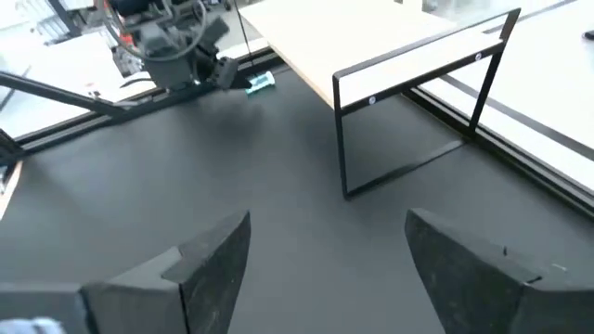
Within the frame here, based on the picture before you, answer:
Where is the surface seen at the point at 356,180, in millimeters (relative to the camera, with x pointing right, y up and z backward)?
(79, -16, -404)

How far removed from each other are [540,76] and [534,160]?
1992mm

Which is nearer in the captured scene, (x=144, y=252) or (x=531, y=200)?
(x=531, y=200)

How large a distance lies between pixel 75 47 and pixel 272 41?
82.63 inches

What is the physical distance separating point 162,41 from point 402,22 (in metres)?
0.320

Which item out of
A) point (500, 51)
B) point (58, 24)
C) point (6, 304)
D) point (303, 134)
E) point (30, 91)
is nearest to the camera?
point (6, 304)

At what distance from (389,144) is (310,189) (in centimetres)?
13.8

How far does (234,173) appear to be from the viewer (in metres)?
0.460

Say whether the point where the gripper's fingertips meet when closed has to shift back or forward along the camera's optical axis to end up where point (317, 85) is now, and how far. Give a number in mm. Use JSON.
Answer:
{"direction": "forward", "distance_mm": 206}

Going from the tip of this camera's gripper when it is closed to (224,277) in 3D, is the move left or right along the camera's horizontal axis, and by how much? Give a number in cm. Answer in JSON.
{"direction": "left", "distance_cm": 3.0}

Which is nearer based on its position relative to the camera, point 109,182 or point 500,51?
point 500,51

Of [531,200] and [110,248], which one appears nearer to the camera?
[531,200]

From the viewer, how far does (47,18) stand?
2015mm

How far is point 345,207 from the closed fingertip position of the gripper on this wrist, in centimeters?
27.5

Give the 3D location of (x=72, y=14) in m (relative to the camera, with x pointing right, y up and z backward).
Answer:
(-1.589, 1.086, -2.088)

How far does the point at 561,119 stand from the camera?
154.7cm

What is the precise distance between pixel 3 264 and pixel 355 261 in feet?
1.583

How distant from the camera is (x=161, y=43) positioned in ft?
1.332

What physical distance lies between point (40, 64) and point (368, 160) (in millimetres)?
2292

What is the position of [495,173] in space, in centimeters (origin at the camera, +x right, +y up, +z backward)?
(24.6, -0.6, -37.1)

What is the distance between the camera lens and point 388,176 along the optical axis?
0.398 metres

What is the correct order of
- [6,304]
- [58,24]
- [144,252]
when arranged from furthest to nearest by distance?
[58,24], [144,252], [6,304]

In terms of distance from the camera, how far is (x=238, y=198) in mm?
423

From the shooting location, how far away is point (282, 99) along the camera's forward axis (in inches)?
22.99

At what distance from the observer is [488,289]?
0.066 meters

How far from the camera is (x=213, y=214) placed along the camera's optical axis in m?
0.409

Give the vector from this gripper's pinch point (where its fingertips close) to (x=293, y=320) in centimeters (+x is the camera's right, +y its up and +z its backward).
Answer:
(-1.5, -13.1, -18.4)
